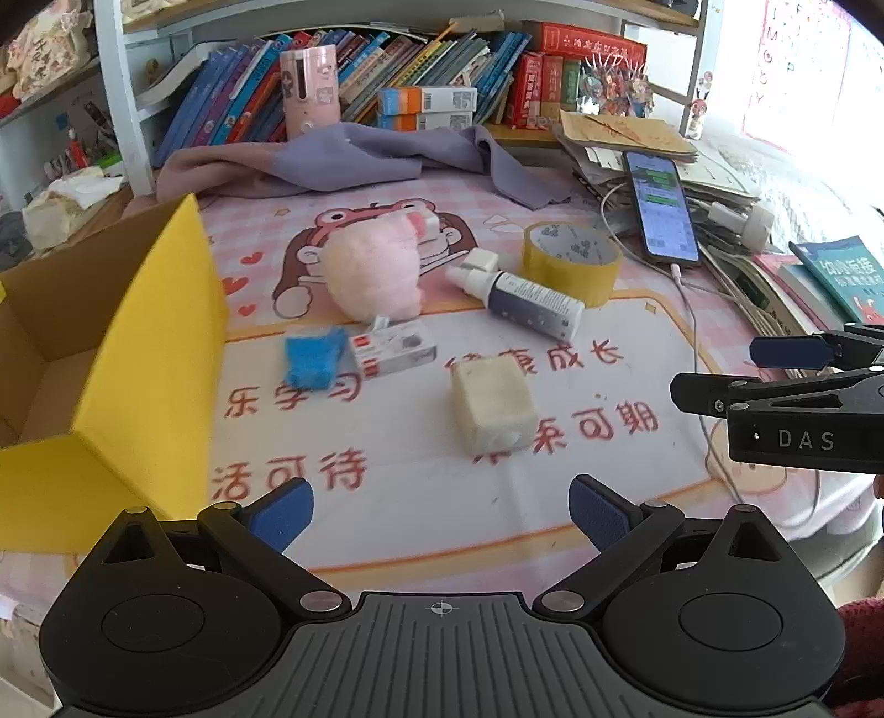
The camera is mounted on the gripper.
Checking: how far is the fluffy pink plush toy from my camera right now? Use m. Round it. Format: JSON Answer: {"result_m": 0.27}
Depth reading at the yellow-sided cardboard box? Use m. Round it. Format: JSON Answer: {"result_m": 0.14}
Work out how far the yellow-sided cardboard box at [111, 327] is from the fluffy pink plush toy at [369, 260]. Use m. Round it. Format: JSON Answer: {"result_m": 0.17}
The fluffy pink plush toy width? Use m. Round it. Format: JSON Answer: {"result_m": 0.07}
